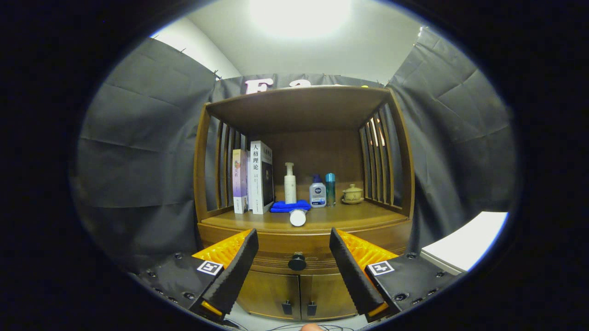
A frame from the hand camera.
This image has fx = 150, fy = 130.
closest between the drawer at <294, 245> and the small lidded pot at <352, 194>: The drawer
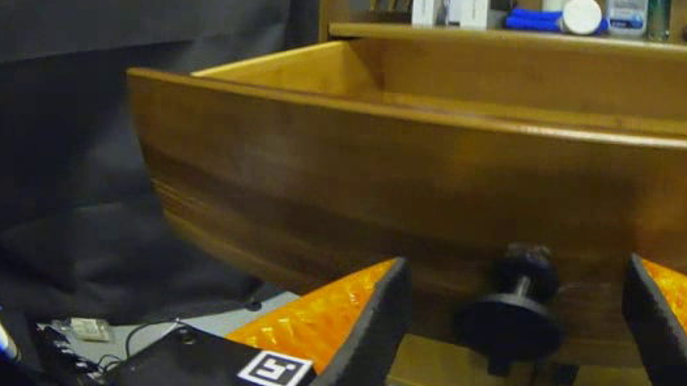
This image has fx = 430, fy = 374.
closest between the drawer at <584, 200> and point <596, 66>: The drawer at <584, 200>
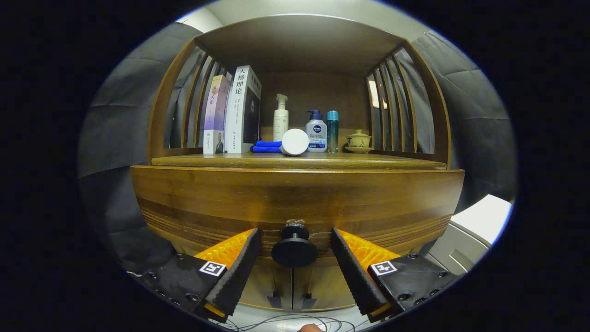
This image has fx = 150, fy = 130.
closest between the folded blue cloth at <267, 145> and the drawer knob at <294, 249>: The drawer knob
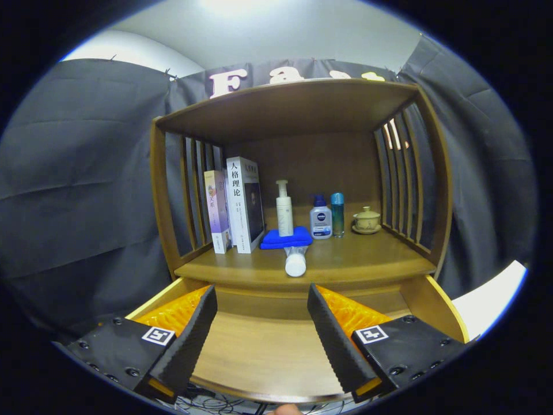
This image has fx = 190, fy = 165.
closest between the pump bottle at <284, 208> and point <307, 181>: The pump bottle at <284, 208>
